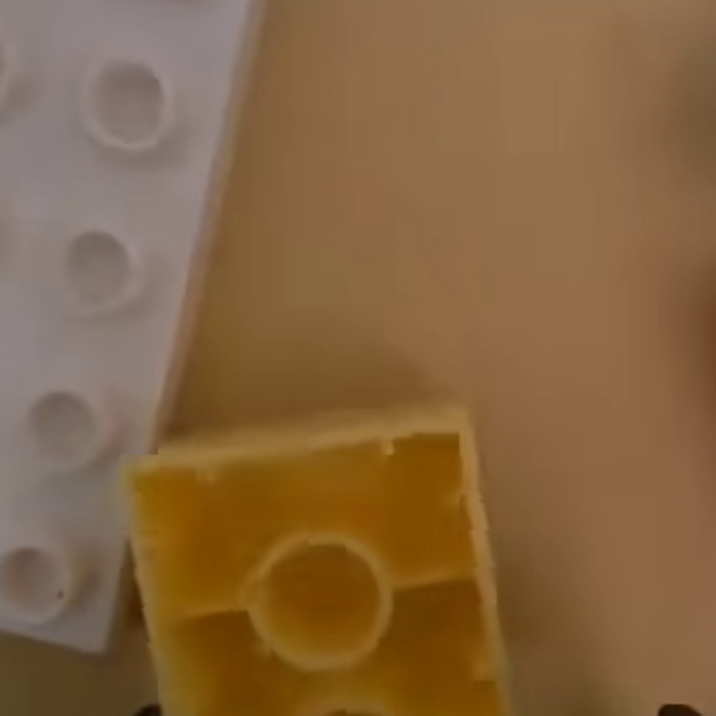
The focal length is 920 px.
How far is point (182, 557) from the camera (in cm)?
8.5
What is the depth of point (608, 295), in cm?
10.5
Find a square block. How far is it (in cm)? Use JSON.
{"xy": [314, 557], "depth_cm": 8.4}
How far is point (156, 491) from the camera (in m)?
0.085
